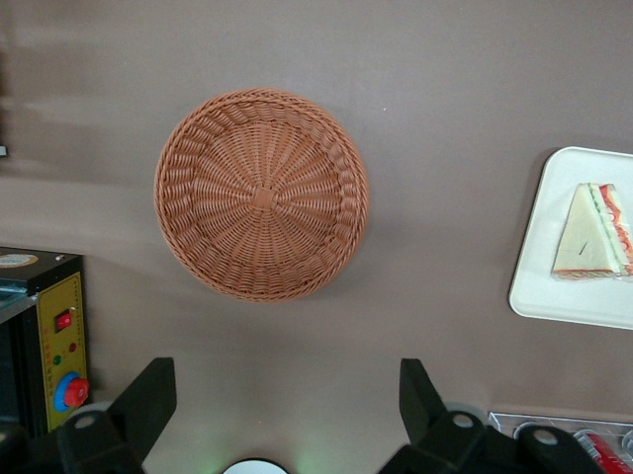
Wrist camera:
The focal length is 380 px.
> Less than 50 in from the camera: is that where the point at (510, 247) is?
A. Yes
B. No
A.
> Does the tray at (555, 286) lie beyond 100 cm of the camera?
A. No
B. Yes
A.
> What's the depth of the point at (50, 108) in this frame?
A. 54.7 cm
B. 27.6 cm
A.
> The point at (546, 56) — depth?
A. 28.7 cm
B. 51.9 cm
B.
